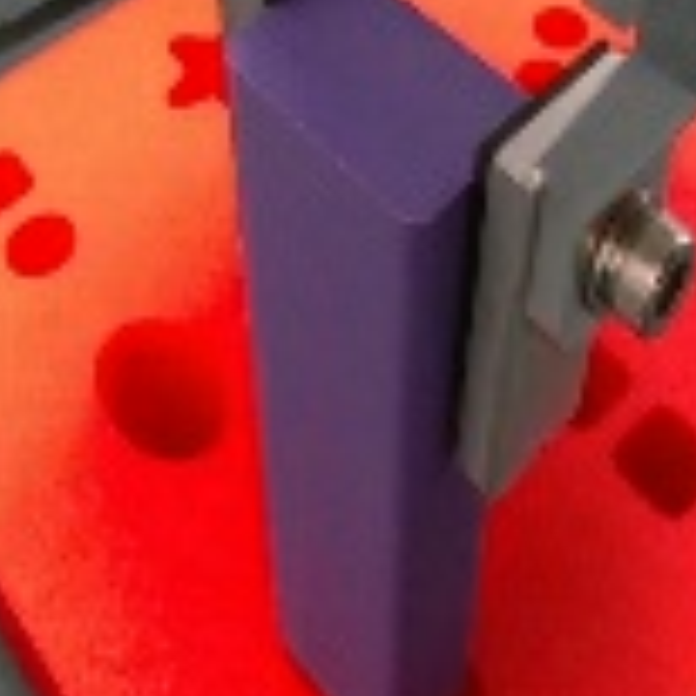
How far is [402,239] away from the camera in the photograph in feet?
0.361

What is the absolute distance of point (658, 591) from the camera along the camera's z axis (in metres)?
0.207

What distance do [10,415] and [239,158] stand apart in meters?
0.130

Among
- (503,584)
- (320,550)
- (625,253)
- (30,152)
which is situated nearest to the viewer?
(625,253)

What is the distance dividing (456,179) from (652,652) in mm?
115

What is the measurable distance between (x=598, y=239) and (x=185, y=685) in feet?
0.397

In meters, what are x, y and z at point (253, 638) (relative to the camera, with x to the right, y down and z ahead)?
(-0.019, 0.043, 0.205)

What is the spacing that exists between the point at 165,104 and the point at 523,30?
102 mm

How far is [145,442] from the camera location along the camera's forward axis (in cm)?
26.9

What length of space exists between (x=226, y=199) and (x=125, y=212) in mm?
26

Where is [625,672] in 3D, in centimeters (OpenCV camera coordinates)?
(5.3, 4.6, 19.7)

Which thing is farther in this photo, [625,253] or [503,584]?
[503,584]

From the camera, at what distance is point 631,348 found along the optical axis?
0.242m

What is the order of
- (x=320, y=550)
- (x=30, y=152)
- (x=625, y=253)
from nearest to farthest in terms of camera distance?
(x=625, y=253) < (x=320, y=550) < (x=30, y=152)

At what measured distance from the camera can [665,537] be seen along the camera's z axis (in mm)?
214

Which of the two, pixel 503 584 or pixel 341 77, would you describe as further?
pixel 503 584

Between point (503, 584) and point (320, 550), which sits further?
point (503, 584)

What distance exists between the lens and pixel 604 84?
0.112m

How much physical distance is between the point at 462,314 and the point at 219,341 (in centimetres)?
13.5

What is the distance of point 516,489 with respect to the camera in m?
0.222

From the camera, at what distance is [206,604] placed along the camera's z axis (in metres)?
0.210

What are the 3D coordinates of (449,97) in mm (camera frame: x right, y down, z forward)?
(11, -20, 119)

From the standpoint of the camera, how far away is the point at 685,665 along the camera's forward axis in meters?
0.198
